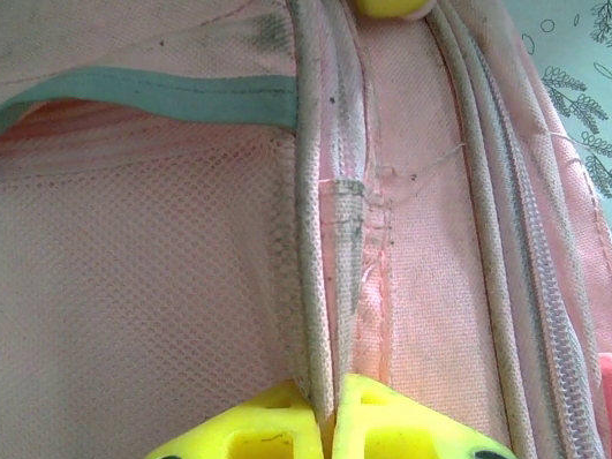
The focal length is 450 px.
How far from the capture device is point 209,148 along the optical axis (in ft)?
0.31

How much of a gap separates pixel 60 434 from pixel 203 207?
0.07 metres

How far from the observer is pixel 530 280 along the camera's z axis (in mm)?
95

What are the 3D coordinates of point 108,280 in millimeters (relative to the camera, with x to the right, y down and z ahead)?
(-46, 12, 106)

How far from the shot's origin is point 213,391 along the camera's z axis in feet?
0.32

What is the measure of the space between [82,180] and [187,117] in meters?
0.04

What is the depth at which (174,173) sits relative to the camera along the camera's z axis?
98 mm

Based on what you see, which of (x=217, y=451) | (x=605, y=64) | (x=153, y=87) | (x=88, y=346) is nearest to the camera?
(x=217, y=451)

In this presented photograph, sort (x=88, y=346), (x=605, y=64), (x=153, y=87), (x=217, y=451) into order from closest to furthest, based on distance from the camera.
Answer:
(x=217, y=451) → (x=153, y=87) → (x=88, y=346) → (x=605, y=64)

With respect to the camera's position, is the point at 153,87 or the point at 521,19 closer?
the point at 153,87

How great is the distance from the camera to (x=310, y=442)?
0.217ft

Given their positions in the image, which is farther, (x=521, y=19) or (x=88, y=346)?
(x=521, y=19)

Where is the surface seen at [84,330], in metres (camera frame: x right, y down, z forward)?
(-0.054, 0.025, 0.110)

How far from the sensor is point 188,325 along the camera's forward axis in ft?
0.32

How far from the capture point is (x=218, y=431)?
0.233ft

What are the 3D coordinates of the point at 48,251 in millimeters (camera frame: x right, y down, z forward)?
(-64, 6, 113)

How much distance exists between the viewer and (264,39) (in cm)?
8.2

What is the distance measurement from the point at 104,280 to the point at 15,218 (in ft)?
0.11

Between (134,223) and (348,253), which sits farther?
(134,223)

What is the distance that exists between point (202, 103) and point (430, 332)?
66mm

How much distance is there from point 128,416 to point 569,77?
207 mm

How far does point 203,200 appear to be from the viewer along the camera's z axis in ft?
0.31

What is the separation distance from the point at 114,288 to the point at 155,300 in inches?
0.47
